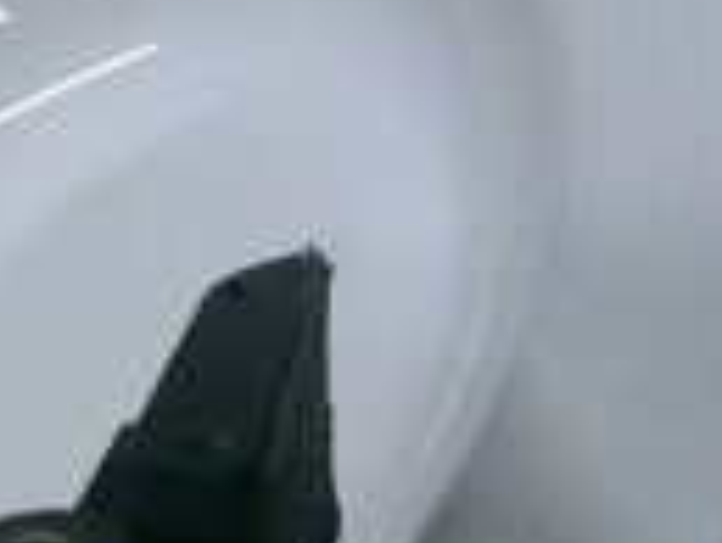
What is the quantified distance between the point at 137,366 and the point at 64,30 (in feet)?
0.21

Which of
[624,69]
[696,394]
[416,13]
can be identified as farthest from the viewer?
[416,13]

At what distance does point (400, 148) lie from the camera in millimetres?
169

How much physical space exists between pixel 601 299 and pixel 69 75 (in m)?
0.14

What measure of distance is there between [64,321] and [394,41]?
6.8cm

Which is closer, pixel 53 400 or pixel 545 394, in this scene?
pixel 545 394

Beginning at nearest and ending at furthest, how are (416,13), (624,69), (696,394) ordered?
(696,394) < (624,69) < (416,13)

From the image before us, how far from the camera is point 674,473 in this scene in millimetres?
84

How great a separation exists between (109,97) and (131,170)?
1.5 centimetres

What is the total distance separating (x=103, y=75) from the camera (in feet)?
0.68

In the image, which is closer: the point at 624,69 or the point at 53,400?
the point at 624,69

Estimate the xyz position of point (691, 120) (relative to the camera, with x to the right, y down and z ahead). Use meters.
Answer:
(0.027, -0.012, 0.097)

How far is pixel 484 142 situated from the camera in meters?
0.15

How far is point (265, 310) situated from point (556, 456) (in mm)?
24

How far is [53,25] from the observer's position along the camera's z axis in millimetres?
210

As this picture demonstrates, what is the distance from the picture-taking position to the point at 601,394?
91 mm

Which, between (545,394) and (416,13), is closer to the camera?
(545,394)

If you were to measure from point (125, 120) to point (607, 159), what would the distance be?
117 mm

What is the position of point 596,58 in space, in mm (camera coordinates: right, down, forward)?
(22, -20, 114)

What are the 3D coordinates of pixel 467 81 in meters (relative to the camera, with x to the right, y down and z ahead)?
(0.014, -0.025, 0.160)

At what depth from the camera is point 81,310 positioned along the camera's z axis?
0.19 metres

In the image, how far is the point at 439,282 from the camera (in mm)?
161

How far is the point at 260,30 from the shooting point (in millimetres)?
192
